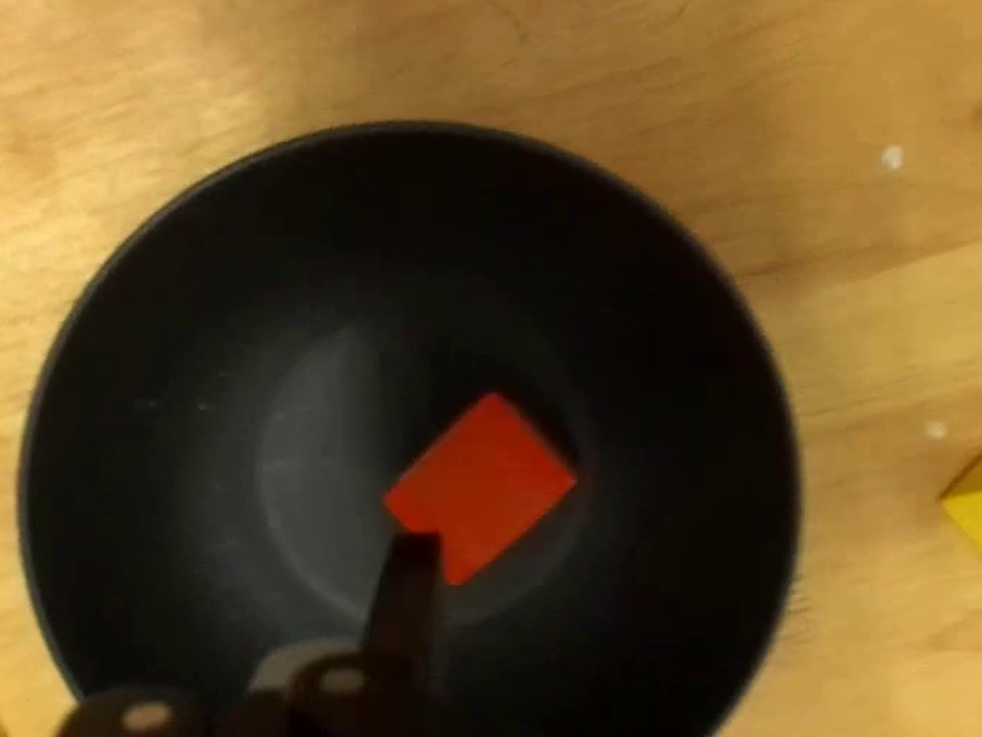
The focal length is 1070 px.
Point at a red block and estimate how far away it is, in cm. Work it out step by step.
Position in the image: (488, 477)
Edges: (436, 442), (519, 536)
Size in the image = sqrt((519 - 436)^2 + (536 - 442)^2) = 125 px
Real size ≈ 3.1 cm
Depth = focal length * real size / size in the image = 1070 * 3.1 / 125 = 26.5 cm
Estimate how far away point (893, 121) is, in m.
0.29
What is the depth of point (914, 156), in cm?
28.9
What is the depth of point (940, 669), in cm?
32.7
